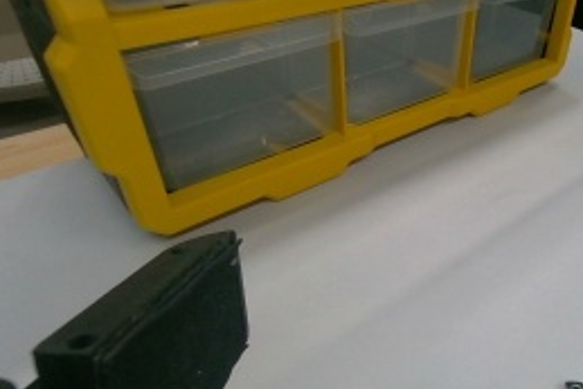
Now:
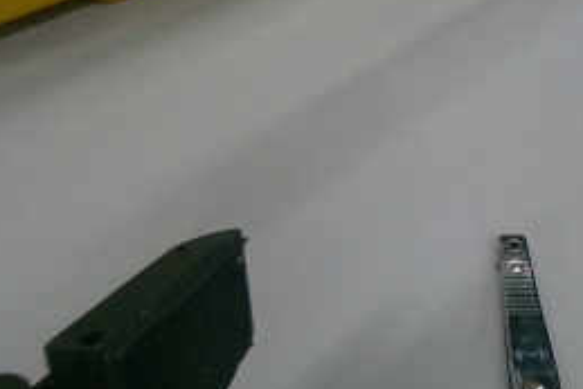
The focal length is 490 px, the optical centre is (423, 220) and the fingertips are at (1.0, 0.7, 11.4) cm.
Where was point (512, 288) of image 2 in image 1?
out of view
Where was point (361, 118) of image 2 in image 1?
[457, 291]
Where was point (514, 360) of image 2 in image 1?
out of view
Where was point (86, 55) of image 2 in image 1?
[263, 238]
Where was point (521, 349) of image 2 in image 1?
out of view
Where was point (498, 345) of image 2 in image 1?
out of view
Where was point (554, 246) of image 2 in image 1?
out of view
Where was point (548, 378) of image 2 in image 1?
out of view
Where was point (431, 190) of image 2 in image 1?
[513, 346]
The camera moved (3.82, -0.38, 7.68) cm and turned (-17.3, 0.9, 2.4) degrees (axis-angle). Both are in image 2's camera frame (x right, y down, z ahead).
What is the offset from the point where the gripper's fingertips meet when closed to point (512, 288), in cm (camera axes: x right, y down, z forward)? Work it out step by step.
Match in image 1: out of view, so can't triangulate
Depth by eye ≈ 14.7 cm
Right of the camera = (x - centre x) · depth / focal length = (512 - 423) · 14.7 / 490 = 2.7 cm
Down from the camera = (y - centre y) · depth / focal length = (288 - 220) · 14.7 / 490 = 2.0 cm
From the fingertips = (right, down, depth) - fingertips = (2.7, 2.0, 14.7) - (1.0, 0.7, 11.4) = (1.7, 1.3, 3.3) cm
Between the fingers? no
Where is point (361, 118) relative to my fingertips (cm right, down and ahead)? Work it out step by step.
Match in image 1: (457, 291)
Lens distortion: small
With the camera's turn undone = (457, 291) rotated by (17.3, -0.9, -2.4) degrees = (449, 141)
Shift in x = 449 - 361 = 88 px
Pixels from centre = 449 - 423 = 26 px
Depth = (focal length · move right - pixels from centre · move ahead) / shift = (490 · 3.82 - 26 · 7.68) / 88 = (1871.8 - 199.68) / 88 = 1672.12 / 88 = 19.0 cm
Right of the camera = (x - centre x) · depth / focal length = (361 - 423) · 19.0 / 490 = -2.4 cm
Down from the camera = (y - centre y) · depth / focal length = (118 - 220) · 19.0 / 490 = -4.0 cm
From the fingertips = (right, down, depth) - fingertips = (-2.4, -4.0, 19.0) - (1.0, 0.7, 11.4) = (-3.4, -4.7, 7.6) cm
Between the fingers? no
